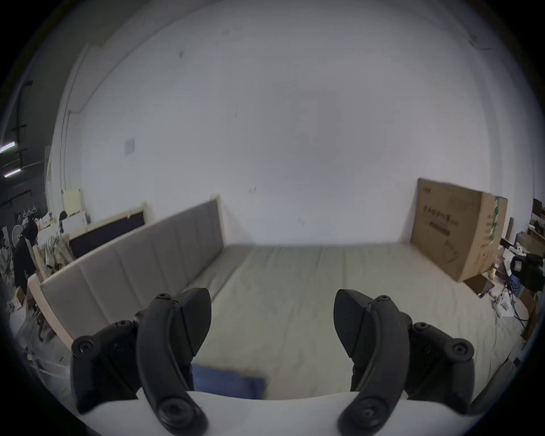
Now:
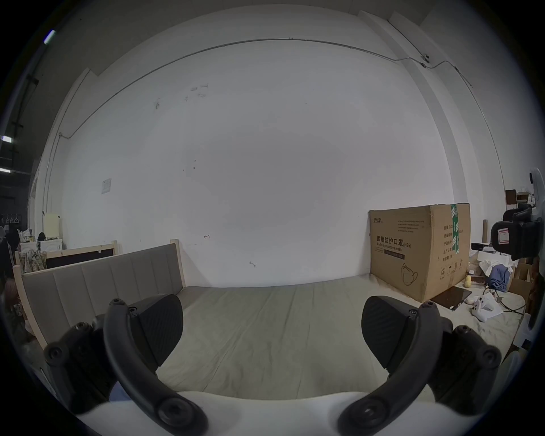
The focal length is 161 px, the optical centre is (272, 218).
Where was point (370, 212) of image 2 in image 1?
[419, 180]
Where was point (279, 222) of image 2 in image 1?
[332, 179]
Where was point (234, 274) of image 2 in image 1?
[280, 231]
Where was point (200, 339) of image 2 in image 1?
[261, 308]
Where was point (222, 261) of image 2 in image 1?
[268, 218]
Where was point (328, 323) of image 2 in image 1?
[383, 290]
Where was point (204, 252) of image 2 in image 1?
[248, 207]
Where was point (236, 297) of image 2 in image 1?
[286, 257]
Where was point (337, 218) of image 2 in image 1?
[389, 181]
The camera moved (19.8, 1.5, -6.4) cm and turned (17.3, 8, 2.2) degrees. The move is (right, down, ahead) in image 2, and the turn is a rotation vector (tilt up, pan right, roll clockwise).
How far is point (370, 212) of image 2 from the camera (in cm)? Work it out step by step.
Same point in image 1: (419, 180)
Lens distortion: too large to triangulate
Depth by eye ≈ 111.6 cm
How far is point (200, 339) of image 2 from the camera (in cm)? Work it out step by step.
Same point in image 1: (261, 308)
Lens distortion: too large to triangulate
Depth by eye ≈ 49.9 cm
